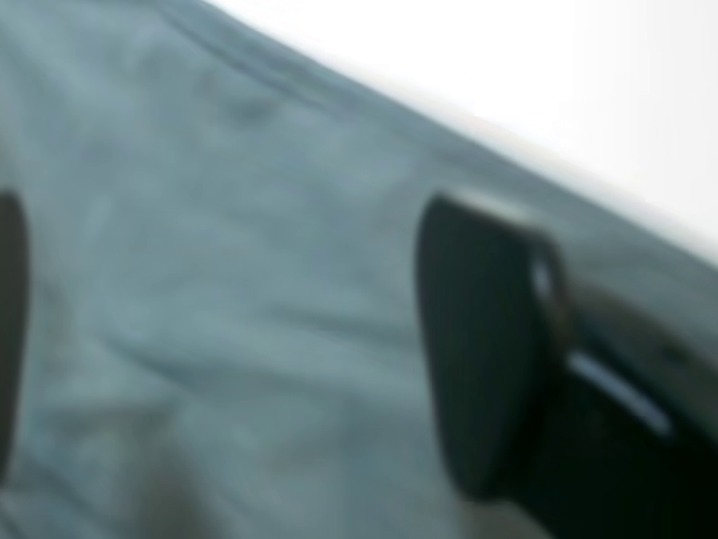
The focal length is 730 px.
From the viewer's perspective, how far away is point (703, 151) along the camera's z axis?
0.20 m

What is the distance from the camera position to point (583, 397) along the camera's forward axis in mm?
78

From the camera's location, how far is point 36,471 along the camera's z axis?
18.0 centimetres

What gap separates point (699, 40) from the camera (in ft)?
0.65

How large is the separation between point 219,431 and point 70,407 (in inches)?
1.60

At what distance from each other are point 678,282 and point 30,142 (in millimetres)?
170

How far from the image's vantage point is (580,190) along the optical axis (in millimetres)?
193

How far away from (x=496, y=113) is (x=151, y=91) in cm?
9.0

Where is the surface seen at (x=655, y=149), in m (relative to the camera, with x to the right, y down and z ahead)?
(0.070, -0.029, 0.195)

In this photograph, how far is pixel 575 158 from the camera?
7.63 inches

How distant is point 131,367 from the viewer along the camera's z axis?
7.28 inches

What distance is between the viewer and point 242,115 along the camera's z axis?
195 mm

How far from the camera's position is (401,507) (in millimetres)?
183

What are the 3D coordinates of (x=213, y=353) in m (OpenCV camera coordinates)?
(-0.038, 0.022, 0.186)

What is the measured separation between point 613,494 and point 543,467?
0.01m

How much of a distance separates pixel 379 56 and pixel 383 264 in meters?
0.05

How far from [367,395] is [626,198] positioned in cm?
7.9

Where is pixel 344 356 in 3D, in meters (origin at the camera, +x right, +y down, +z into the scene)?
(-0.004, 0.022, 0.187)
